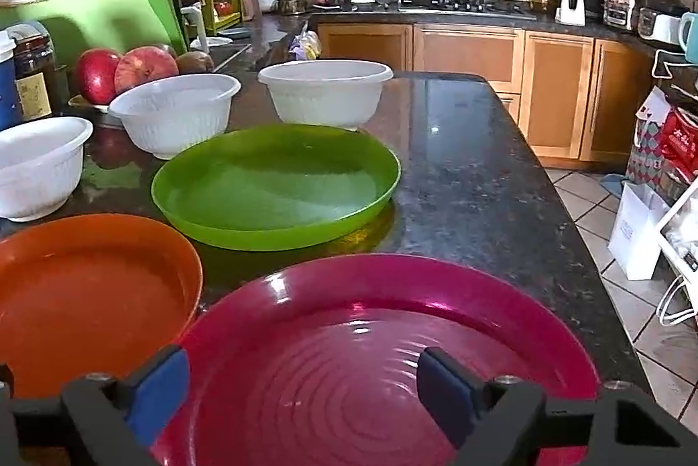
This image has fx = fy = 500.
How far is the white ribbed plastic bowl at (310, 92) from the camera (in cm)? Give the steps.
True span ~ 10.3 cm
Opposite edges: (267, 85), (380, 97)
Span in the image = sqrt((380 - 267)**2 + (97 - 85)**2) = 114 px
Distance from the camera = focal length * true span / span in the image = 500 * 10.3 / 114 = 45.2 cm
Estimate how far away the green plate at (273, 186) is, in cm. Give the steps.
True span ~ 18.1 cm
Opposite edges: (155, 202), (399, 171)
Span in the image = sqrt((399 - 155)**2 + (202 - 171)**2) = 246 px
Distance from the camera = focal length * true span / span in the image = 500 * 18.1 / 246 = 36.8 cm
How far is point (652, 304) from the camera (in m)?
1.666
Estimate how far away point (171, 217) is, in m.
0.326
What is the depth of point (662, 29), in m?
1.739
